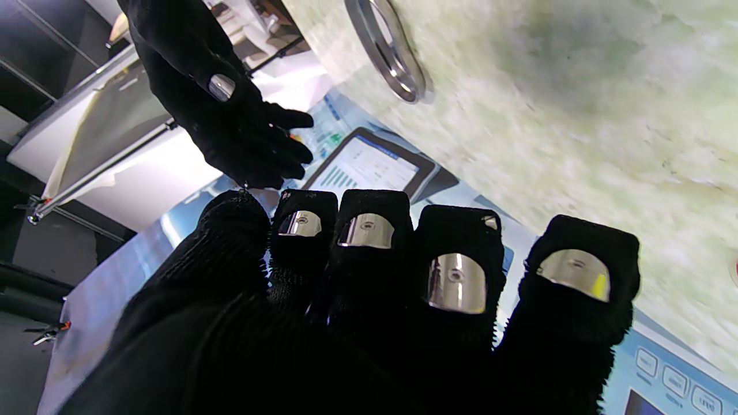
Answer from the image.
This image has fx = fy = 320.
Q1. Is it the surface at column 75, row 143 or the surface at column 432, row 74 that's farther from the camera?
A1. That's the surface at column 75, row 143.

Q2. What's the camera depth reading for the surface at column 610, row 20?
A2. Maybe 197 millimeters.

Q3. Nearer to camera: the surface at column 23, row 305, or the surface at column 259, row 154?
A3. Looks like the surface at column 259, row 154.

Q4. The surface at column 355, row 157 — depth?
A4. 948 millimeters or so.

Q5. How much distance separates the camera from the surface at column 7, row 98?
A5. Looks like 2924 millimeters.

